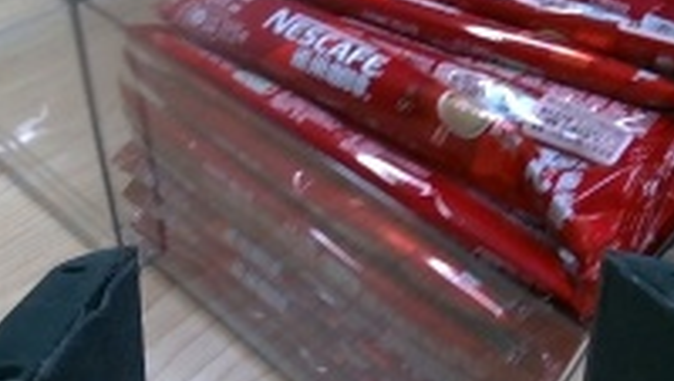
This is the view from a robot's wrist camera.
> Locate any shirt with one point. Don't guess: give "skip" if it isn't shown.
skip
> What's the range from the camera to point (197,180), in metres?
Approximately 0.213 metres.
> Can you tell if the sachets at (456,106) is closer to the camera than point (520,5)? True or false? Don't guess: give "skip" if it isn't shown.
True.
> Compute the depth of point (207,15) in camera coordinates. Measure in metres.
Approximately 0.204 metres.
